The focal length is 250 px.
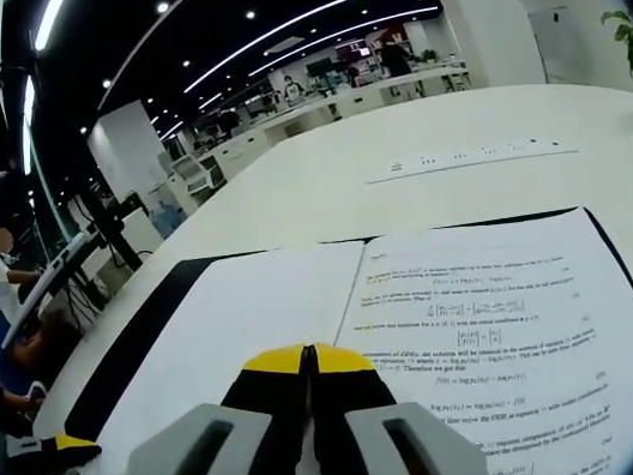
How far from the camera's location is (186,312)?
22.1cm

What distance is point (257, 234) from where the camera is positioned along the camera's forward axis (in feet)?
1.011

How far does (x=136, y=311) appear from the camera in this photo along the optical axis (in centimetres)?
27.4

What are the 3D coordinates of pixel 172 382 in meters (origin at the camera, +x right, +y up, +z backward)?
(-0.108, -0.111, -0.146)

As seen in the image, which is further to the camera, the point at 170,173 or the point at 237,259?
the point at 170,173

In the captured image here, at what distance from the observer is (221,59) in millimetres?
4063

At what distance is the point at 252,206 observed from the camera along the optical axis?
1.334ft

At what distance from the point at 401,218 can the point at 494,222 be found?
8.3 centimetres

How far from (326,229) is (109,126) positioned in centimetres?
486.7

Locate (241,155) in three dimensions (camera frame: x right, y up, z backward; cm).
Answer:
(-77.5, 86.1, -246.5)

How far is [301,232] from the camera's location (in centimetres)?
26.7

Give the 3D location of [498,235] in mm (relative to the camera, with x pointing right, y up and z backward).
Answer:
(120, 1, -136)

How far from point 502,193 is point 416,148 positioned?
0.613 feet

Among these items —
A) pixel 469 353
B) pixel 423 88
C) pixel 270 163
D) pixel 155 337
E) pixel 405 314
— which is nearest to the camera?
pixel 469 353

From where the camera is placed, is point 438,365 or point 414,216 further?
point 414,216

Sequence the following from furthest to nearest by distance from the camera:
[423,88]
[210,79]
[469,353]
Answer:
[210,79]
[423,88]
[469,353]

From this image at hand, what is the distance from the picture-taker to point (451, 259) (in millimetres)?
140

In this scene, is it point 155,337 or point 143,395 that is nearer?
point 143,395

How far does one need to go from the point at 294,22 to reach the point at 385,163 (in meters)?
5.256

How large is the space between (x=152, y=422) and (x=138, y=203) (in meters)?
4.543

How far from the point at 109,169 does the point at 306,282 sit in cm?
490.6

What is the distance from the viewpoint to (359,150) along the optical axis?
43.1 cm

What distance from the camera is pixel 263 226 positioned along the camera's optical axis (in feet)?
1.052
